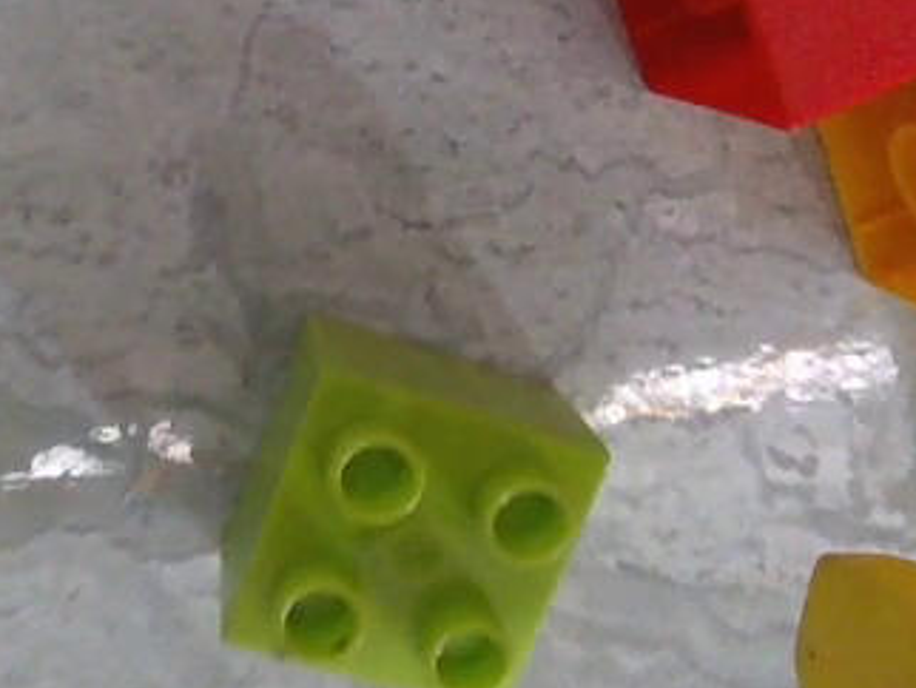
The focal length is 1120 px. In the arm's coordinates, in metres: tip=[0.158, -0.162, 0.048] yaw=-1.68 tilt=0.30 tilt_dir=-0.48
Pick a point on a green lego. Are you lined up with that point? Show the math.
Green lego: at (405, 524)
Spot straight below the gripper: (315, 518)
Offset right in the picture ≈ 0.009 m
Offset up in the picture ≈ -0.001 m
Picture right, in the arm's axes = (cos(yaw), sin(yaw)) = (cos(-1.68), sin(-1.68)) = (-0.109, -0.994)
Picture up, in the arm's axes = (-sin(yaw), cos(yaw)) = (0.994, -0.109)
Move = offset right × picture right + offset up × picture up = 0.009 × (-0.109, -0.994) + (-0.001) × (0.994, -0.109) = (-0.002, -0.009) m
Goal = tip + move = (0.158, -0.162) + (-0.002, -0.009) = (0.156, -0.171) m
Distance to move = √((-0.002)² + (-0.009)²) = 0.009 m
Lined up (within 0.02 m)? 0.009 < 0.02, so yes
